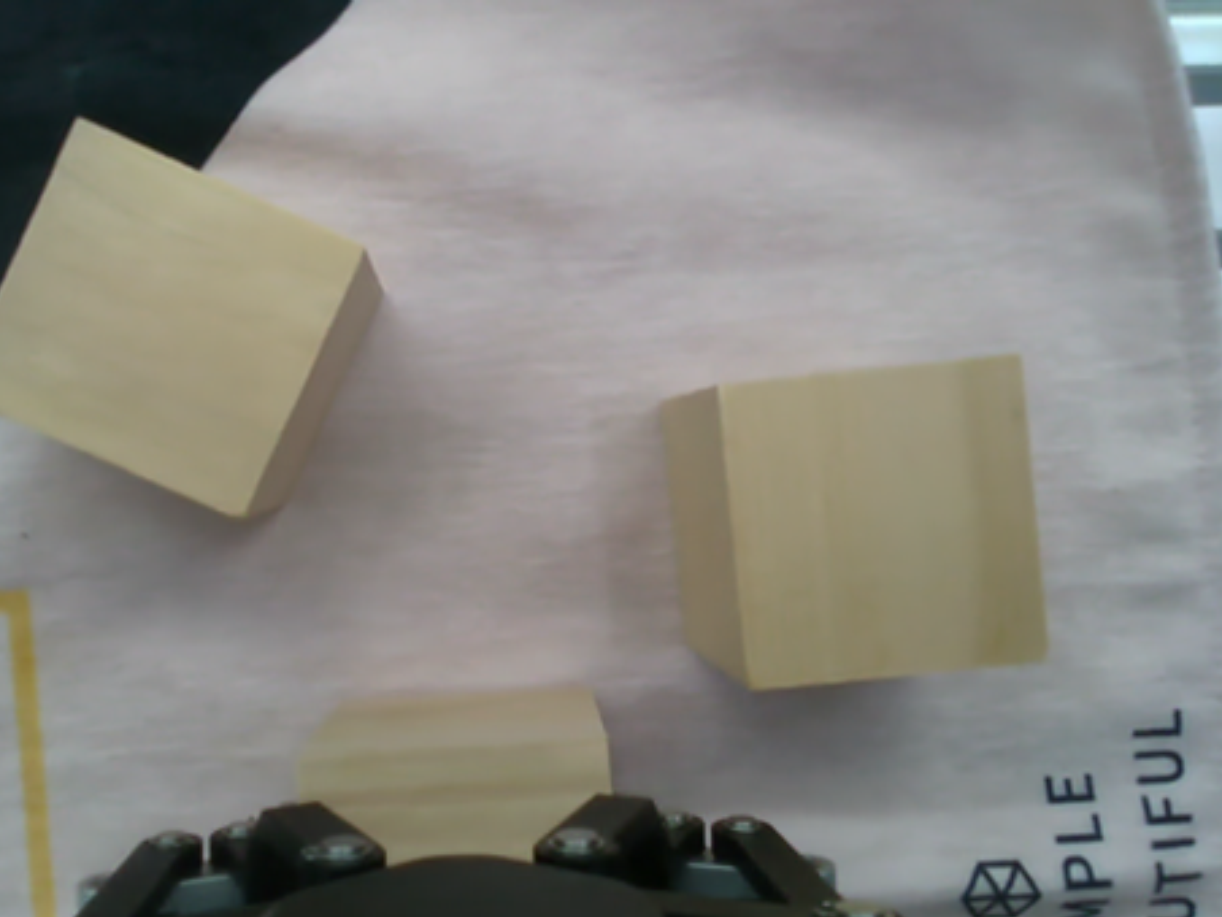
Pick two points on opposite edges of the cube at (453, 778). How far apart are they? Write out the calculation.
Real size ≈ 5.5 cm
Endpoints: (298, 786), (609, 770)
Size in pixels = √((609 - 298)² + (786 - 770)²) = 311 px
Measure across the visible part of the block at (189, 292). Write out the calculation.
Real size ≈ 5.7 cm
Endpoints: (113, 461), (236, 190)
Size in pixels = √((236 - 113)² + (461 - 190)²) = 298 px
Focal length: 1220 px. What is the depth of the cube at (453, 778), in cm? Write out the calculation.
Depth = focal length × real size / size in pixels = 1220 × 5.5 / 311 = 21.6 cm
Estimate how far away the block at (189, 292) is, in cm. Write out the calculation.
Depth = focal length × real size / size in pixels = 1220 × 5.7 / 298 = 23.3 cm
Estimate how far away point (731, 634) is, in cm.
24.8
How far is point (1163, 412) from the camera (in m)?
0.29
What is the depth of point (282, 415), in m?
0.23
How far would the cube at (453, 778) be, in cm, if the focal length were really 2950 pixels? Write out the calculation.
Depth = focal length × real size / size in pixels = 2950 × 5.5 / 311 = 52.2 cm
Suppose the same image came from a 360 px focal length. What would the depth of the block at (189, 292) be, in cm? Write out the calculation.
Depth = focal length × real size / size in pixels = 360 × 5.7 / 298 = 6.9 cm
